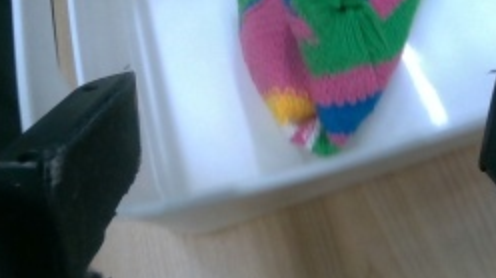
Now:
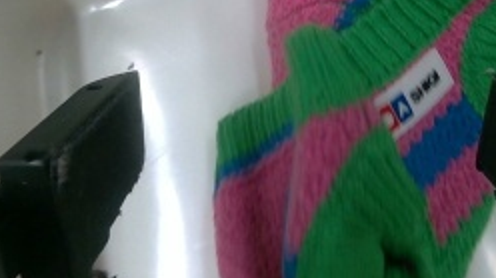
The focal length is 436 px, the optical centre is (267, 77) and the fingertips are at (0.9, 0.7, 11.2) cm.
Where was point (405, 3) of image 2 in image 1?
out of view
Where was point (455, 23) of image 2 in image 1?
out of view
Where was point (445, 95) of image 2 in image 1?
out of view
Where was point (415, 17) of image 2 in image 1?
out of view
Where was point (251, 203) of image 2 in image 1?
[260, 19]
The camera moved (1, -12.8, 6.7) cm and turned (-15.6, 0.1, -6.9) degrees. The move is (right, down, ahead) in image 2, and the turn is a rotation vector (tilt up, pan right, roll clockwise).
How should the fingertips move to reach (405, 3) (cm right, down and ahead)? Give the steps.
Same point in image 1: out of view, so can't triangulate
Depth by eye ≈ 14.1 cm
Right of the camera = (x - centre x) · depth / focal length = (405 - 267) · 14.1 / 436 = 4.5 cm
Down from the camera = (y - centre y) · depth / focal length = (3 - 77) · 14.1 / 436 = -2.4 cm
Offset = (right, down, depth) - fingertips = (4.5, -2.4, 14.1) - (0.9, 0.7, 11.2) = (3.6, -3.1, 2.9) cm
Would the fingertips close on that exact spot? no
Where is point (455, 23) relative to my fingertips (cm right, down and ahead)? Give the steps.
Same point in image 1: out of view, so can't triangulate
Depth by eye ≈ 14.2 cm
Right of the camera = (x - centre x) · depth / focal length = (455 - 267) · 14.2 / 436 = 6.1 cm
Down from the camera = (y - centre y) · depth / focal length = (23 - 77) · 14.2 / 436 = -1.8 cm
Offset = (right, down, depth) - fingertips = (6.1, -1.8, 14.2) - (0.9, 0.7, 11.2) = (5.2, -2.5, 3.0) cm
Would the fingertips close on that exact spot? no
